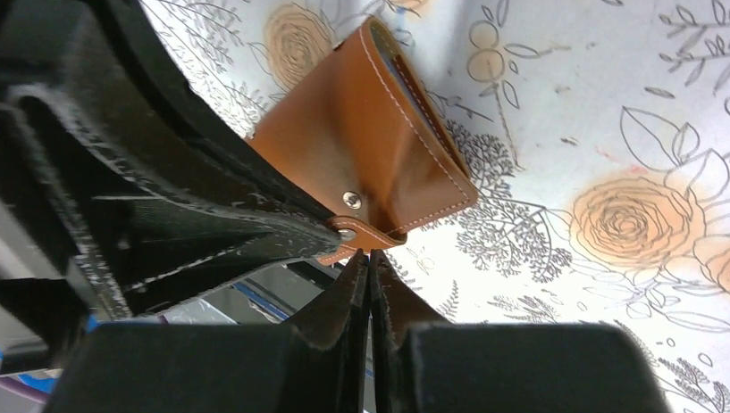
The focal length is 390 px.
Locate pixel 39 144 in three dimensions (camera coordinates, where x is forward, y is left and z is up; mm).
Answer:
(65, 55, 10)

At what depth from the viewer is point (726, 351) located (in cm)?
14.5

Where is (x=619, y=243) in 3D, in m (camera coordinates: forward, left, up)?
(0.143, -0.096, -0.014)

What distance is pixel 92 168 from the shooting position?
0.277ft

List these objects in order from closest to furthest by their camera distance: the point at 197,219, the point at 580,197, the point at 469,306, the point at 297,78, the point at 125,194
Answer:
the point at 125,194
the point at 197,219
the point at 580,197
the point at 297,78
the point at 469,306

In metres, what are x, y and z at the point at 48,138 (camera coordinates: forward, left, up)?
(0.067, 0.055, 0.012)

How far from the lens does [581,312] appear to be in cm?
16.8

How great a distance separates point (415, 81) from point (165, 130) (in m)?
0.089

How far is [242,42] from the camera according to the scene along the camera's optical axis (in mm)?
181

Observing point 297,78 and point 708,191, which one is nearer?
point 708,191

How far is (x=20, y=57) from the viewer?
58mm

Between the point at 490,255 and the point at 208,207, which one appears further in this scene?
the point at 490,255

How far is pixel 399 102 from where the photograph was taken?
13.7cm

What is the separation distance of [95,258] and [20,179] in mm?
33

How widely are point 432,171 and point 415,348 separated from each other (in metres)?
0.115

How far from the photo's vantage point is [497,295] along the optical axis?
187 mm

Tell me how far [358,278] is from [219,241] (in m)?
0.052

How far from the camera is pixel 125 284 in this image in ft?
0.372

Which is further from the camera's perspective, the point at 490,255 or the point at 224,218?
the point at 490,255

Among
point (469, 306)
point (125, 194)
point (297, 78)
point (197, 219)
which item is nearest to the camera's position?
point (125, 194)

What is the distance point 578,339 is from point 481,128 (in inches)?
4.85

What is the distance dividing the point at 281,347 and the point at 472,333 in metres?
0.017

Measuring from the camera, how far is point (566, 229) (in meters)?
0.151
